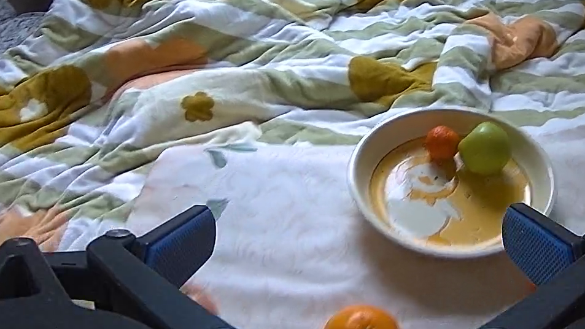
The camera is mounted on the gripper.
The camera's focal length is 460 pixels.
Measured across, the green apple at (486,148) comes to 0.051 m.
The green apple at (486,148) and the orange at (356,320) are 0.210 m apart.
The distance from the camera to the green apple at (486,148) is 0.421 m.
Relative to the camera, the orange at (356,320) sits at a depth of 0.284 m.
